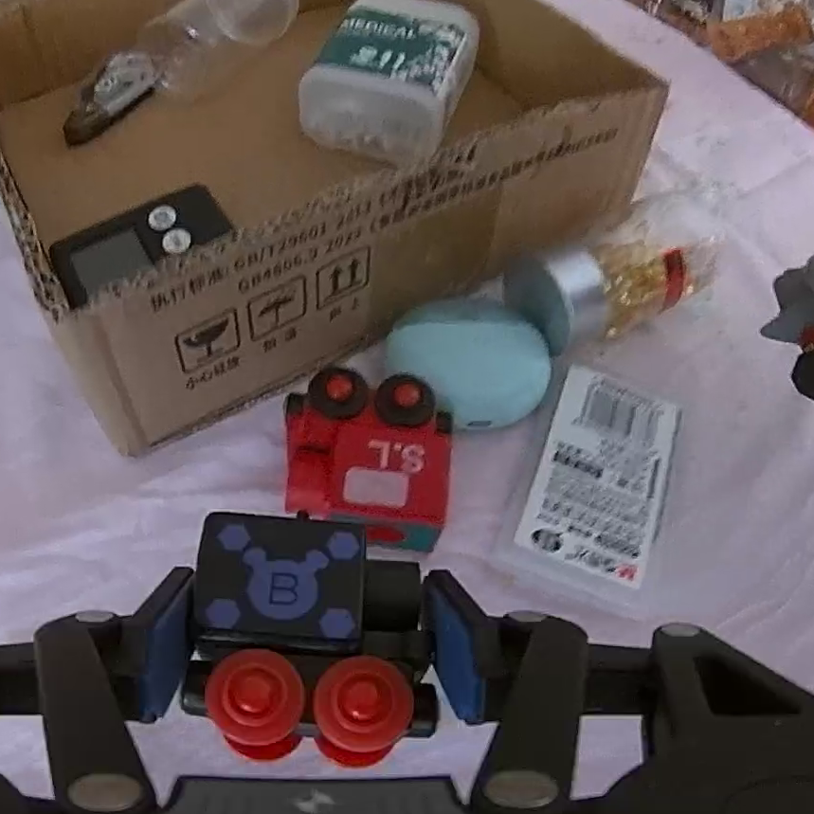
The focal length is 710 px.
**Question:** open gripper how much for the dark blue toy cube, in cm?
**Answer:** 3.3

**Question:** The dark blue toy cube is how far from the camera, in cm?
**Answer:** 13.6

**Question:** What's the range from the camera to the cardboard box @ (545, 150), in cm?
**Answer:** 22.5

